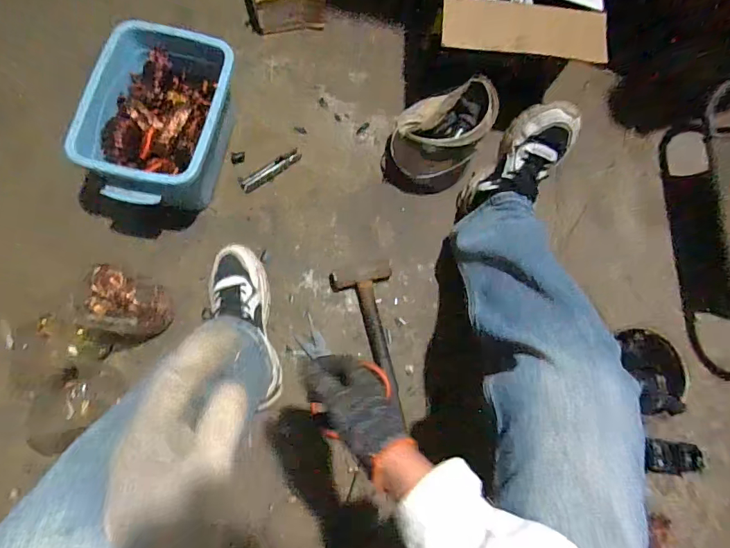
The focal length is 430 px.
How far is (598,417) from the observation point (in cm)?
39.7

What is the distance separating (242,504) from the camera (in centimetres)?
66.5

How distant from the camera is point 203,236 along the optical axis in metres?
0.778

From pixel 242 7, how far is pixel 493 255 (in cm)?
69.9

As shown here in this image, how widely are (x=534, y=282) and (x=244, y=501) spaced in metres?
0.536

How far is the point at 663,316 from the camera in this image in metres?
0.794

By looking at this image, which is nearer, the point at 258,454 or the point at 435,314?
the point at 258,454

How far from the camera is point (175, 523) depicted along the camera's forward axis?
22.8 cm

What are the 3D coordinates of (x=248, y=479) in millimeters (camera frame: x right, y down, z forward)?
(-182, 320, 675)

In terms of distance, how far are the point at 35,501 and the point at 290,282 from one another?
515 mm

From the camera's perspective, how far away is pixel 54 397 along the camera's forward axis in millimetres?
737

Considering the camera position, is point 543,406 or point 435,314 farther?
point 435,314

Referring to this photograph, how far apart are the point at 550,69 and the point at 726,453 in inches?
29.38

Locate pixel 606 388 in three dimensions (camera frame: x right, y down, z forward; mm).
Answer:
(223, 106, 404)

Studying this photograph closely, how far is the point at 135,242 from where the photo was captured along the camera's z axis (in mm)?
773

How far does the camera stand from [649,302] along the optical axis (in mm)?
810

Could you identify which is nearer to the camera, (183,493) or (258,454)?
(183,493)

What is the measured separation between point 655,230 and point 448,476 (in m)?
0.693

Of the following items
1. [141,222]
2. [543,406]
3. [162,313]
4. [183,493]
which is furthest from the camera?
[141,222]

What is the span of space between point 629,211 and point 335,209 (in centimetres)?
56.4

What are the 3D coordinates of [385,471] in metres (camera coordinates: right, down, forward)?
(0.017, 0.168, 0.370)

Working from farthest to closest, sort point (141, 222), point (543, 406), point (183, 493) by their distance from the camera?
point (141, 222) > point (543, 406) > point (183, 493)

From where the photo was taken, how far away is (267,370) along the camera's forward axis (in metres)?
0.652
